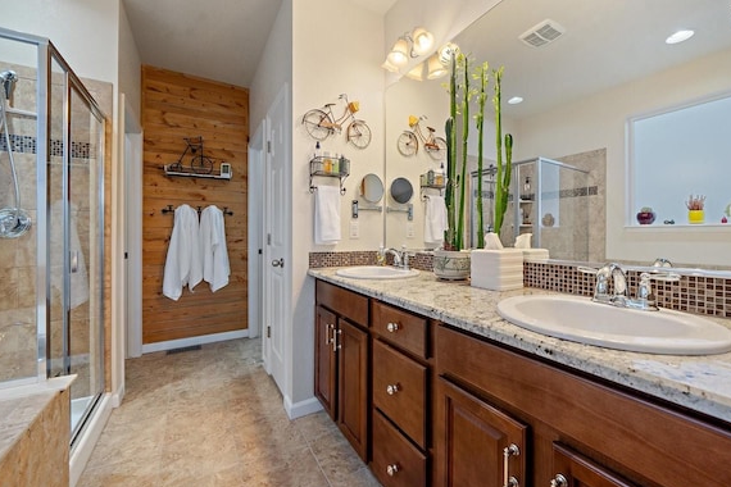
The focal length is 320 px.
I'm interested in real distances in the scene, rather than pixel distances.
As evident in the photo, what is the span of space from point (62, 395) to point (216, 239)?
209 centimetres

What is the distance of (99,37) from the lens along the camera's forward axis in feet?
6.87

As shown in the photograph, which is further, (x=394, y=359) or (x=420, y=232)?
(x=420, y=232)

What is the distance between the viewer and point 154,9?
232cm

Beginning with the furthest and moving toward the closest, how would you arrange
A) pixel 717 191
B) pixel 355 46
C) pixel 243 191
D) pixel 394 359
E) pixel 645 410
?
pixel 243 191 > pixel 355 46 > pixel 394 359 > pixel 717 191 > pixel 645 410

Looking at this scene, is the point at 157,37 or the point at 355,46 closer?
the point at 355,46

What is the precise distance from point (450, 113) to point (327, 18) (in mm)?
1066

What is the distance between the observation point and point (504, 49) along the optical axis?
56.5 inches

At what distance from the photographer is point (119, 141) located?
224 cm

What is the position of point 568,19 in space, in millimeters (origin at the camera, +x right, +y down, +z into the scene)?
(770, -842, 1189)

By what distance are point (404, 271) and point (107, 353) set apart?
195 cm

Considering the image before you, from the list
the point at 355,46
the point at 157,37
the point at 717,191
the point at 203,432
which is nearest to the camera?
the point at 717,191

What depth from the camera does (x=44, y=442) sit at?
1.05 m

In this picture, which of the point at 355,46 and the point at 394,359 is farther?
the point at 355,46

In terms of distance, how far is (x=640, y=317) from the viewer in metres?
0.82

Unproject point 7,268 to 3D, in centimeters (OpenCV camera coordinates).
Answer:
(-196, 14, 187)

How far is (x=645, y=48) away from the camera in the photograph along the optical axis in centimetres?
95

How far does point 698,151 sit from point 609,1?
0.61 m

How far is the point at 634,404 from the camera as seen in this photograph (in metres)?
0.51

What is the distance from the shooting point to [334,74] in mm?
2069

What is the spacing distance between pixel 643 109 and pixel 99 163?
9.00 feet

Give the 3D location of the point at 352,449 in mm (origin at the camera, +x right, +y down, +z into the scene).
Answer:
(-63, 1058, 1671)

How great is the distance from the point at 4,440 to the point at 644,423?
1.48 m
